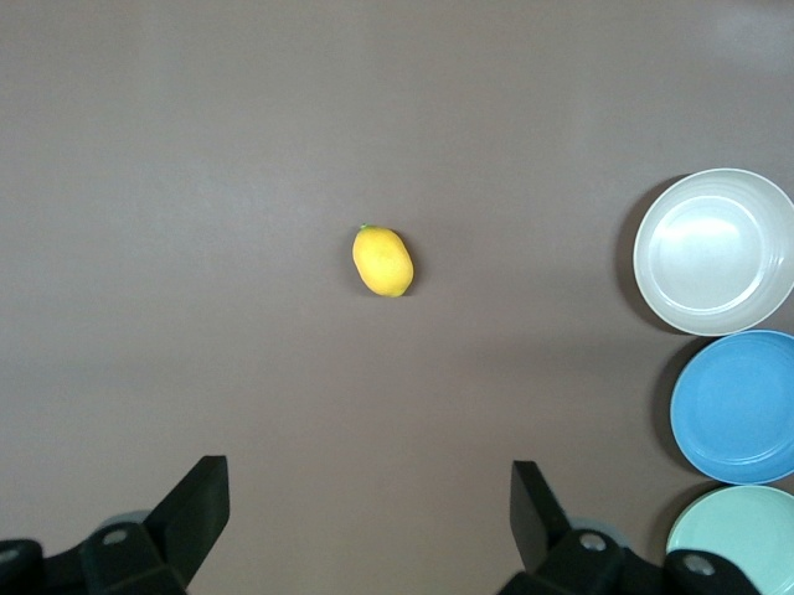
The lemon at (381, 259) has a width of 2.3 inches.
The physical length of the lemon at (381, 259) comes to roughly 3.5 inches.
